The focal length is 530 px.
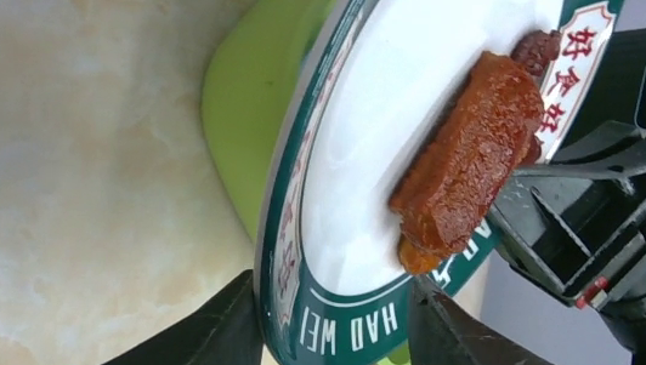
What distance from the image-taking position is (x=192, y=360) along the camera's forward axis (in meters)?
0.08

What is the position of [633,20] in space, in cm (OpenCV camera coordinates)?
(50.9, -26.6, 86.4)

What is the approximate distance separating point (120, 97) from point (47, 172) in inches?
1.92

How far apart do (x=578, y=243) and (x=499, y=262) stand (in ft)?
2.08

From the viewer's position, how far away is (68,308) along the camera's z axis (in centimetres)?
23.1

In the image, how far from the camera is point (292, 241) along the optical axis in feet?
0.44

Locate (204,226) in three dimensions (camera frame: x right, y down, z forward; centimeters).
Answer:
(-6.7, 2.5, 29.8)

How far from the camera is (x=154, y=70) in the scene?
0.26 m

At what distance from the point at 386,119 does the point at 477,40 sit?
4.8cm

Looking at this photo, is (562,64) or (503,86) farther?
(562,64)

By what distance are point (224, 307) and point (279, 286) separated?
2.3cm

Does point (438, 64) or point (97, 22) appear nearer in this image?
point (438, 64)

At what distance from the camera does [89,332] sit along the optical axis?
24.0 cm

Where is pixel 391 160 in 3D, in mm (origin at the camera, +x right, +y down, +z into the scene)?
(23, -7, 175)

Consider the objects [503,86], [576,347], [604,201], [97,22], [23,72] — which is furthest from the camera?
[576,347]

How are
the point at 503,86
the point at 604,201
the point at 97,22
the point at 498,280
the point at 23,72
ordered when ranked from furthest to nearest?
1. the point at 498,280
2. the point at 604,201
3. the point at 97,22
4. the point at 23,72
5. the point at 503,86

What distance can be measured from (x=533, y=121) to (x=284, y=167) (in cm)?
12.3

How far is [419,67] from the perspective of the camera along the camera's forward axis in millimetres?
161

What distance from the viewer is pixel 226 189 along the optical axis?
30.9cm

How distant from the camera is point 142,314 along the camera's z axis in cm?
26.5

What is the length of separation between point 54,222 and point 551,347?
0.79m

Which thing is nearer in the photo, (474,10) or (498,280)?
(474,10)

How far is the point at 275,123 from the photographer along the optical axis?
0.23 m
